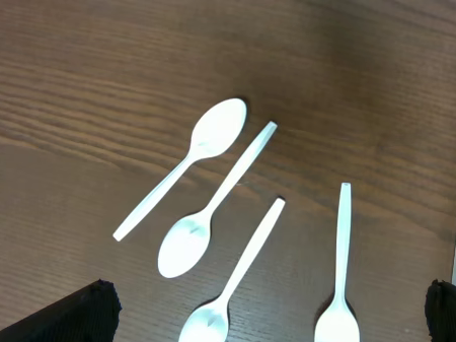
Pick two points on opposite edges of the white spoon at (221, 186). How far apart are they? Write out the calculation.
Physical size ≈ 15.2 cm
Edges: (163, 275), (257, 134)
Size in the image = sqrt((257 - 163)^2 + (275 - 134)^2) = 169 px
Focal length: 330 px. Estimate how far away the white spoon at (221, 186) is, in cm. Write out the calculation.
Depth = focal length * physical size / size in the image = 330 * 15.2 / 169 = 29.7 cm
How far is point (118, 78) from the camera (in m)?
0.32
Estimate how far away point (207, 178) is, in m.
0.30
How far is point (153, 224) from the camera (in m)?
0.30
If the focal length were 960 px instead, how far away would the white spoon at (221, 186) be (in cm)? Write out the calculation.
Depth = focal length * physical size / size in the image = 960 * 15.2 / 169 = 86.3 cm
